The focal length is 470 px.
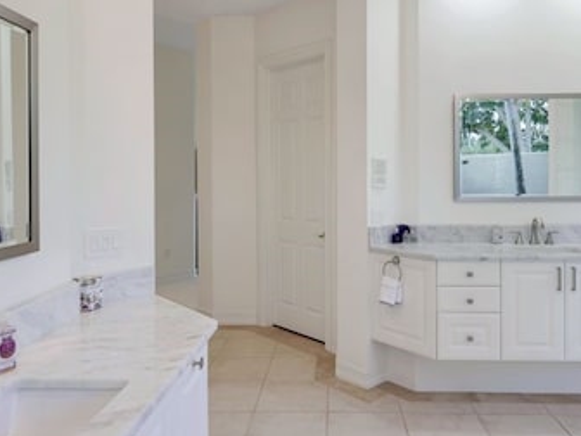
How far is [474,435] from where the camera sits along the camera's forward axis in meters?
2.53

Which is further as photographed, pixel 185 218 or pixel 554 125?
pixel 185 218

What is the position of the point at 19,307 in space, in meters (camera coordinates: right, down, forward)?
(-0.84, 0.27, 1.55)

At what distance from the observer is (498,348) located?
2.73 m

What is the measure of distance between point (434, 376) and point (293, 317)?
1482mm

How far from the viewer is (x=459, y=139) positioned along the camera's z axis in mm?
3078

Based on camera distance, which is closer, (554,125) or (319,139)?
(554,125)

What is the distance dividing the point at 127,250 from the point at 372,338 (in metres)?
1.74

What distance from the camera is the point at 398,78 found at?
3.15 metres

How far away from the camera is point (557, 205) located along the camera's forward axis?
3025 millimetres

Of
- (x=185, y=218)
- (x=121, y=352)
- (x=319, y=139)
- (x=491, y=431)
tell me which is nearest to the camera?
(x=121, y=352)

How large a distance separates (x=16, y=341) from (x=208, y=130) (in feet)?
10.2

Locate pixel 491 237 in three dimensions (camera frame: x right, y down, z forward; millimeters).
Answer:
(1379, 129, 3094)

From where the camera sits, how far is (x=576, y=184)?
2991 millimetres

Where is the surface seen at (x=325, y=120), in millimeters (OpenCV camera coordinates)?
(298, -795, 3703)

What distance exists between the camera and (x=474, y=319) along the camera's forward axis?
2736 mm

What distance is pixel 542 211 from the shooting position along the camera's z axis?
305 centimetres

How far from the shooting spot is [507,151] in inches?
120

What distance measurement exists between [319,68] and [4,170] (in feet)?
9.09

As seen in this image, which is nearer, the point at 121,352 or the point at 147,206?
the point at 121,352

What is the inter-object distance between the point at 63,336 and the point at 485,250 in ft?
7.75

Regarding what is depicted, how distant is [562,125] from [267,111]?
7.91 feet

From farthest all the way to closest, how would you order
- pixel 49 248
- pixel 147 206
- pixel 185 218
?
1. pixel 185 218
2. pixel 147 206
3. pixel 49 248
